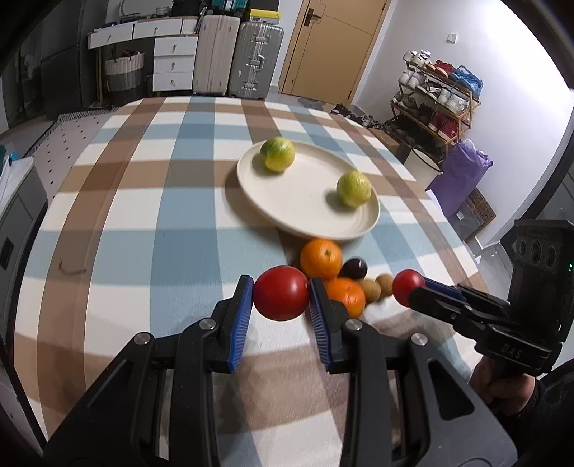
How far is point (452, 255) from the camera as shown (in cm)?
30.6

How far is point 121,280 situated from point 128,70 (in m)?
1.90

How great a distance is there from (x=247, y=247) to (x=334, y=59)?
2559mm

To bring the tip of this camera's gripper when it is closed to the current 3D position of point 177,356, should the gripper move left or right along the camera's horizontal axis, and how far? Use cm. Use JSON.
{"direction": "left", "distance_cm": 3.4}

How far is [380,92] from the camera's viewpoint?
193.1 cm

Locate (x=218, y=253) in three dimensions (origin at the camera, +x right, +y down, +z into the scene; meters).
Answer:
(-0.060, 0.027, 0.205)

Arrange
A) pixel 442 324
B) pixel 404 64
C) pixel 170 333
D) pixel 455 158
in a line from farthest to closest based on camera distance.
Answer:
pixel 404 64 → pixel 455 158 → pixel 442 324 → pixel 170 333

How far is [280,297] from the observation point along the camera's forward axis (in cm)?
10.9

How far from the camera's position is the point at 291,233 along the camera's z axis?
0.728 feet

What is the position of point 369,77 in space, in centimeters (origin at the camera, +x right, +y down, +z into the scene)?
(105.0, -174.7, 204.3)

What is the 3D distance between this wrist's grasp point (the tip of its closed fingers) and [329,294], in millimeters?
63

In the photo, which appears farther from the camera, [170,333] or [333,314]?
[170,333]

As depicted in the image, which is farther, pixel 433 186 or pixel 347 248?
pixel 433 186

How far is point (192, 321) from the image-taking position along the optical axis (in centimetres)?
15.5

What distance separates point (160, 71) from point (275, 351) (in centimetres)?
195.2

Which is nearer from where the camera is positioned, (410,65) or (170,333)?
(170,333)

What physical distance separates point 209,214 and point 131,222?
3.55 inches

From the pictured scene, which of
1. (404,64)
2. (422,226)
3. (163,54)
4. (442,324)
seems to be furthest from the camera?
(404,64)

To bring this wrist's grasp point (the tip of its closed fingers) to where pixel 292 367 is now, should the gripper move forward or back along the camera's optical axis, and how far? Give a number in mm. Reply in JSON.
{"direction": "forward", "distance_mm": 20}

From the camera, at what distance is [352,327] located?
7.7cm

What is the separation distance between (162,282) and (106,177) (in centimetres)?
18.4

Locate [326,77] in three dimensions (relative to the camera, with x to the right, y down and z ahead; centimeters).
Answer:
(51.4, -166.2, 206.6)

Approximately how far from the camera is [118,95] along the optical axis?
4.000ft

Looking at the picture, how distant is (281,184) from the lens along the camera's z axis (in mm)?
292

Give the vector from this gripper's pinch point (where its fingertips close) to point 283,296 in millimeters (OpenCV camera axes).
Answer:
(2, 2, -22)

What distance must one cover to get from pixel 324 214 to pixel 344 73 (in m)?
2.56

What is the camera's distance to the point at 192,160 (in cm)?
28.9
